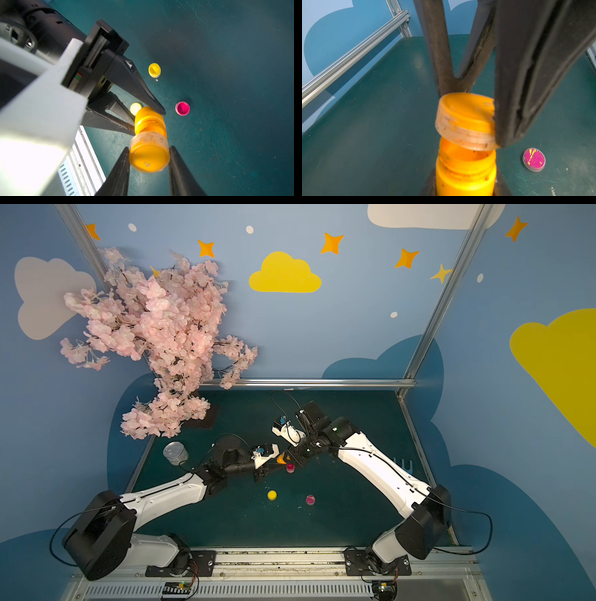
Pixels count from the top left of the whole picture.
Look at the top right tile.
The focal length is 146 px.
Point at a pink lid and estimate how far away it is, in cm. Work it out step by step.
Location: (534, 160)
Endpoints: (530, 170), (537, 149)
Apparent span = √((537 - 530)² + (170 - 149)²) = 22 px
Actual span ≈ 3.4 cm
Distance from the camera = focal length · actual span / apparent span = 146 · 3.4 / 22 = 22.6 cm
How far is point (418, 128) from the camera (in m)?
0.327
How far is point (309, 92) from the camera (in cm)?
37.3
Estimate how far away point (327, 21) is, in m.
0.426
